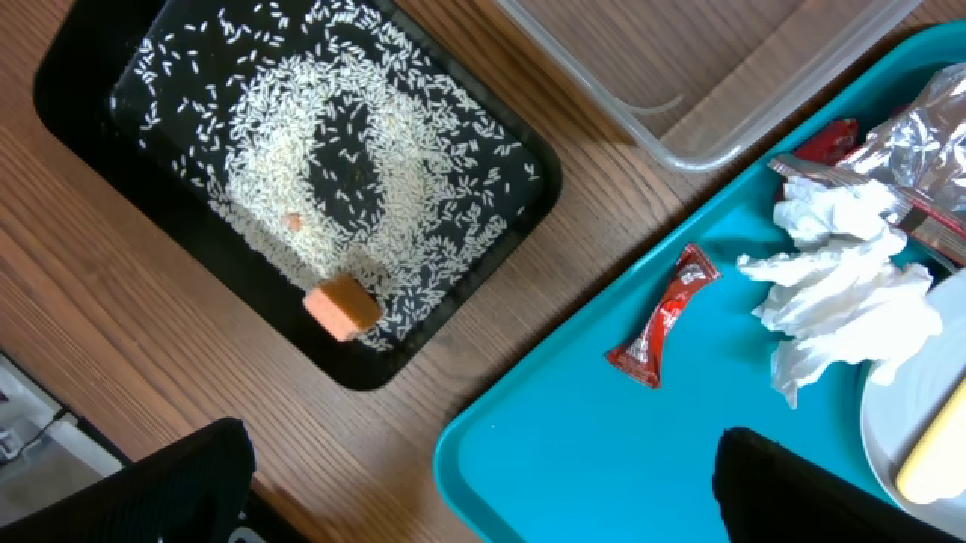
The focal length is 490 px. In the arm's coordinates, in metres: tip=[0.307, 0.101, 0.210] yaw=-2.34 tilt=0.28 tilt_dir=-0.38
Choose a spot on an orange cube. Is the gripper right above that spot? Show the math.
Orange cube: pixel (340, 303)
Going straight down, the gripper lands at: (520, 257)
Offset right in the picture ≈ -0.105 m
Offset up in the picture ≈ -0.024 m
Picture right, in the arm's axes = (cos(yaw), sin(yaw)) = (cos(-2.34), sin(-2.34)) = (-0.696, -0.718)
Picture up, in the arm's axes = (-sin(yaw), cos(yaw)) = (0.718, -0.696)
Move = offset right × picture right + offset up × picture up = -0.105 × (-0.696, -0.718) + (-0.024) × (0.718, -0.696) = (0.056, 0.092) m
Target = tip + move = (0.307, 0.101) + (0.056, 0.092) = (0.363, 0.193) m
Length of the move = √(0.056² + 0.092²) = 0.108 m
Lined up (within 0.02 m)? 0.108 ≥ 0.02, so no
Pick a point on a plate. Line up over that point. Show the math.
Plate: pixel (903, 404)
Going straight down, the gripper lands at: (520, 257)
Offset right in the picture ≈ 0.230 m
Offset up in the picture ≈ -0.081 m
Picture right, in the arm's axes = (cos(yaw), sin(yaw)) = (cos(-2.34), sin(-2.34)) = (-0.696, -0.718)
Picture up, in the arm's axes = (-sin(yaw), cos(yaw)) = (0.718, -0.696)
Move = offset right × picture right + offset up × picture up = 0.230 × (-0.696, -0.718) + (-0.081) × (0.718, -0.696) = (-0.218, -0.109) m
Target = tip + move = (0.307, 0.101) + (-0.218, -0.109) = (0.089, -0.008) m
Length of the move = √((-0.218)² + (-0.109)²) = 0.244 m
Lined up already (within 0.02 m)? 0.244 ≥ 0.02, so no
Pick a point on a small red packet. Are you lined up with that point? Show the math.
Small red packet: pixel (636, 359)
Going straight down, the gripper lands at: (520, 257)
Offset right in the picture ≈ 0.071 m
Offset up in the picture ≈ -0.056 m
Picture right, in the arm's axes = (cos(yaw), sin(yaw)) = (cos(-2.34), sin(-2.34)) = (-0.696, -0.718)
Picture up, in the arm's axes = (-sin(yaw), cos(yaw)) = (0.718, -0.696)
Move = offset right × picture right + offset up × picture up = 0.071 × (-0.696, -0.718) + (-0.056) × (0.718, -0.696) = (-0.090, -0.012) m
Target = tip + move = (0.307, 0.101) + (-0.090, -0.012) = (0.217, 0.089) m
Length of the move = √((-0.090)² + (-0.012)²) = 0.091 m
Lined up (within 0.02 m)? 0.091 ≥ 0.02, so no
